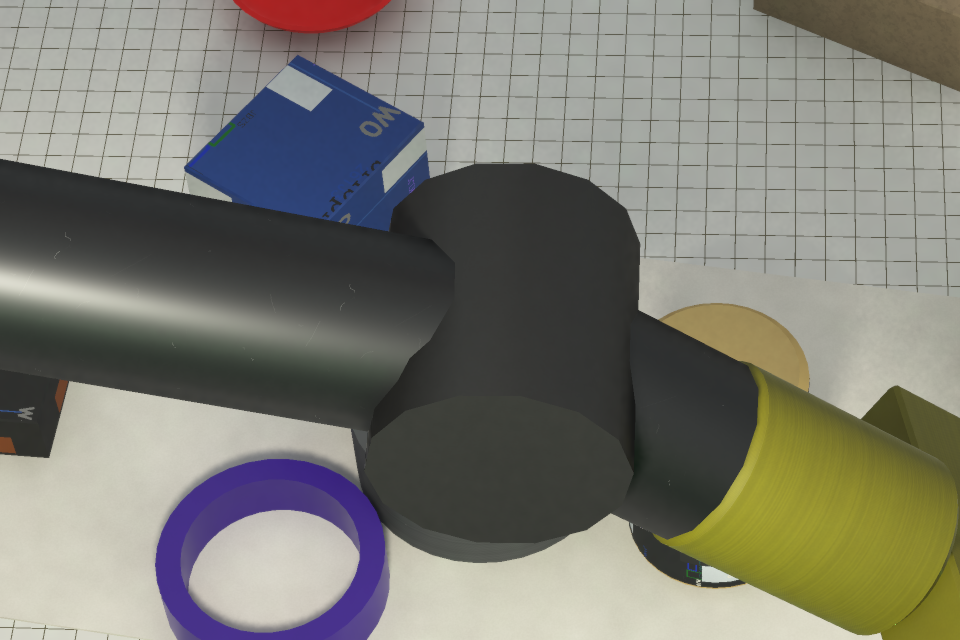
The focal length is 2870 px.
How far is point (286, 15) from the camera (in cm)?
142.4
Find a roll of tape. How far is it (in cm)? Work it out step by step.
Pixel: (265, 495)
Endpoints: (157, 549), (385, 549)
Size in pixels = 385 - 157 = 228 px
Real size: about 9.7 cm
Distance from the camera = focal length * real size / size in pixels = 2870 * 9.7 / 228 = 122.1 cm
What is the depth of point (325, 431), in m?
1.276
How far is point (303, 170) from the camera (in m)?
1.190
